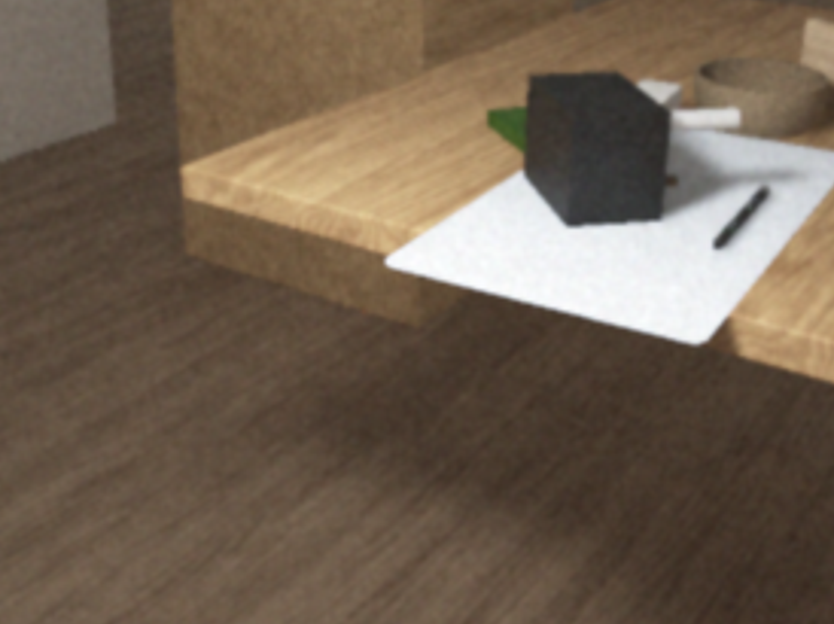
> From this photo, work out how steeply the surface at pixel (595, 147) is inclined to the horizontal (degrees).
90
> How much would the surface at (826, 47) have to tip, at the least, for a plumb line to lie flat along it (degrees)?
0
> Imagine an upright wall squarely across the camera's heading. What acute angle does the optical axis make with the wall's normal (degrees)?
26
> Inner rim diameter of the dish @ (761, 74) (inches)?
5
